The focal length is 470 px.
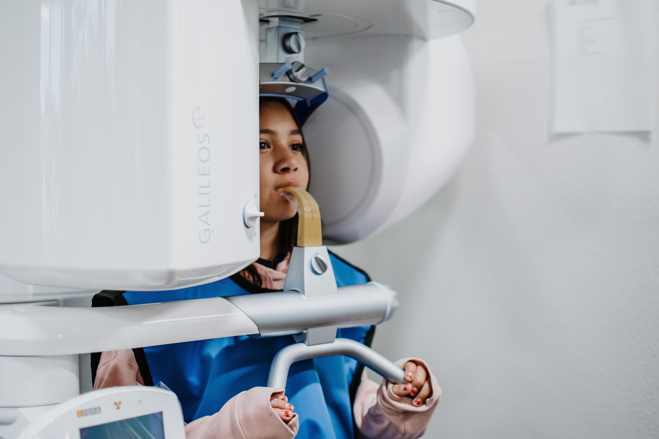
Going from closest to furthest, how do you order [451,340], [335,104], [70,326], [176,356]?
1. [70,326]
2. [176,356]
3. [335,104]
4. [451,340]

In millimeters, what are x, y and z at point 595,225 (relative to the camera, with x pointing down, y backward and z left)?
(12, -1004, -569)

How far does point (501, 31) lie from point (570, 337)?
714 mm

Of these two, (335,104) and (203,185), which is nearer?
(203,185)

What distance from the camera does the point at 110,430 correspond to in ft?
1.79

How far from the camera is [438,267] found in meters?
1.21

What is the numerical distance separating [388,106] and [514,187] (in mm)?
407

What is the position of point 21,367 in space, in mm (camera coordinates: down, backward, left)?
(174, -552, 362)

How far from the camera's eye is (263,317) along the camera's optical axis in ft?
2.28

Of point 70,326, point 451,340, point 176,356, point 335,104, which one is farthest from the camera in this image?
point 451,340

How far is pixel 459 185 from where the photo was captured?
3.85 feet

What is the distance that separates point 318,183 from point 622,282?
669 millimetres

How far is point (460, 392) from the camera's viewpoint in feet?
3.82

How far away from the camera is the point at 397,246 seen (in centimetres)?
129

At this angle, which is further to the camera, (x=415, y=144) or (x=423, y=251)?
(x=423, y=251)

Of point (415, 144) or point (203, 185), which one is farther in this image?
point (415, 144)

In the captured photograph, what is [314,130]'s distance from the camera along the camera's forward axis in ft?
3.34

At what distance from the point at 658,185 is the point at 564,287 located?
0.91 feet

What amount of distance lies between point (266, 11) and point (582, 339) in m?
0.92

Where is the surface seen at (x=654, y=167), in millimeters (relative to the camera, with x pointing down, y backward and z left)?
(-105, -946, -655)

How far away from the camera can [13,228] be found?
53 cm

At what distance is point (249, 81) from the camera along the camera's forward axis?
588 mm

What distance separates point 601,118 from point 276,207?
703 mm
